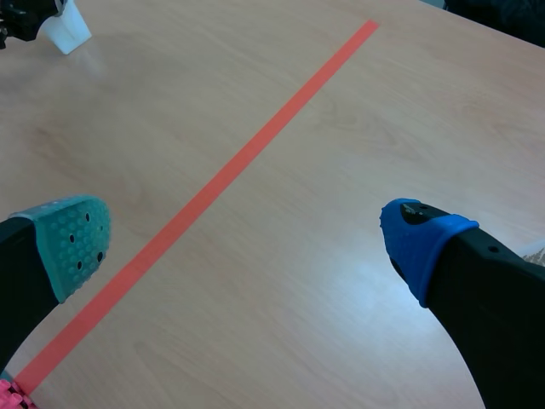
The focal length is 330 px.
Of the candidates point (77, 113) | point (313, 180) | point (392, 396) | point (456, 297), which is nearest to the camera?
point (456, 297)

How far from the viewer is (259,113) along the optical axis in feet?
1.340

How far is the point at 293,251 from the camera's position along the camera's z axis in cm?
32.9

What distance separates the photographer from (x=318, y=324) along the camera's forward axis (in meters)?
0.299

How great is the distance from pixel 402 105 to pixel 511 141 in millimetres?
137

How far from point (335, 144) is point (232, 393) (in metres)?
0.275

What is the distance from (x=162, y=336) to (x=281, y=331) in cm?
10.5

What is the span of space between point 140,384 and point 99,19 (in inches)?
19.55

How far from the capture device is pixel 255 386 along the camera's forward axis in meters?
0.275

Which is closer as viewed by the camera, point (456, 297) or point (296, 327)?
point (456, 297)

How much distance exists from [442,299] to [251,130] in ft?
1.108

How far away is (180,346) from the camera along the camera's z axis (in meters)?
0.287

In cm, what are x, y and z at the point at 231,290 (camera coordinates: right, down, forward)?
(-4.3, 8.2, 31.0)

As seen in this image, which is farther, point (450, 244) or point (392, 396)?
point (392, 396)

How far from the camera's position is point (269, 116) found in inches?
16.04

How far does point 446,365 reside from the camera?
28.6 cm

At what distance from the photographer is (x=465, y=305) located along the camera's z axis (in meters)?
0.077

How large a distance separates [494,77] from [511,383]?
0.505 metres

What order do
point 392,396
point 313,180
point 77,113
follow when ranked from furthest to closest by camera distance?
point 77,113 > point 313,180 > point 392,396

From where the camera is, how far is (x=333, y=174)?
0.372 m

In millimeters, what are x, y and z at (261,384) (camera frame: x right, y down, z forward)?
(-13, 152, 276)

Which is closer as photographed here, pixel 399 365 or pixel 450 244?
pixel 450 244

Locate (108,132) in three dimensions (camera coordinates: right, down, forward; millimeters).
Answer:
(-200, -83, 390)
